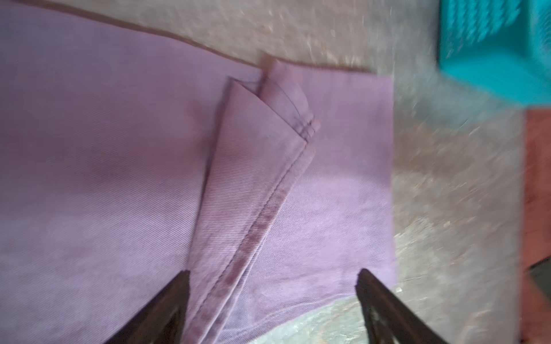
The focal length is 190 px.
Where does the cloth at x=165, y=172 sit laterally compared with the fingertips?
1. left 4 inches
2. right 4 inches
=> 1
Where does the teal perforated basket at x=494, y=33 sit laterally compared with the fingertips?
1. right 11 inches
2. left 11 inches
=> 1
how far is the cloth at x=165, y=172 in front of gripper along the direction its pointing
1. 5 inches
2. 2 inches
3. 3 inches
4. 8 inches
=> 3
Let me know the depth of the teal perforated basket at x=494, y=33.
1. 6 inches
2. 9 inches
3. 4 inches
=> 2
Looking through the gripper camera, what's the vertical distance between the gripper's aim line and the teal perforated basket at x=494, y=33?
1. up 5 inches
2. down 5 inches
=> 1
